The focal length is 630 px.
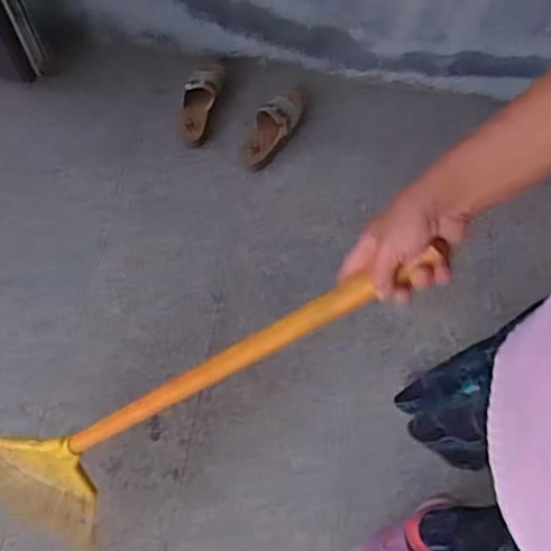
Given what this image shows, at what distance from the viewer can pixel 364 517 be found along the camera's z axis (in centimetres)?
123.5

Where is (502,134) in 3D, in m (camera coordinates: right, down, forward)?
(0.177, -0.112, 0.484)

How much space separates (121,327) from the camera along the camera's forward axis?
4.395 feet

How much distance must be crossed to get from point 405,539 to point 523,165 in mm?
851

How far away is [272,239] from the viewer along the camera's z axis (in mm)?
1415

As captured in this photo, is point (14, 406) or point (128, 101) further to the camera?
point (128, 101)

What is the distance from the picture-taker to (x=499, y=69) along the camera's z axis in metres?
1.404

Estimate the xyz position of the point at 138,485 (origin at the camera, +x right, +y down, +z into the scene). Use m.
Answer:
(-0.255, 0.382, 1.234)

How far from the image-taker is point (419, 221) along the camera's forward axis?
52.8 cm

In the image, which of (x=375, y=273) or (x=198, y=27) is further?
(x=198, y=27)

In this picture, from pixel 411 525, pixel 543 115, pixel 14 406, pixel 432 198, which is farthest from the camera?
pixel 14 406

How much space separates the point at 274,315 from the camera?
4.424ft

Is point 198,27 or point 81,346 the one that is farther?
point 198,27

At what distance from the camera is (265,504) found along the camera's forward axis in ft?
4.068

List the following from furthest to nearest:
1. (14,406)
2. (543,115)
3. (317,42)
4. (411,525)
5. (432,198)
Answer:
(317,42), (14,406), (411,525), (432,198), (543,115)

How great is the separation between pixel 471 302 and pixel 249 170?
0.569m

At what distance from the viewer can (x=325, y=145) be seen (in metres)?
1.489

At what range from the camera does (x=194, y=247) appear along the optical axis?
140.1cm

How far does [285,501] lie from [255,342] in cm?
66.2

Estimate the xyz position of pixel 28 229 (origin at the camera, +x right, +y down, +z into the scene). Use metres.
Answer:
(-0.549, -0.107, 1.404)

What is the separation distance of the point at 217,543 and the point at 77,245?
669 millimetres

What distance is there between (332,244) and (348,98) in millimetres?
387

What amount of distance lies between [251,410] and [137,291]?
1.140 ft
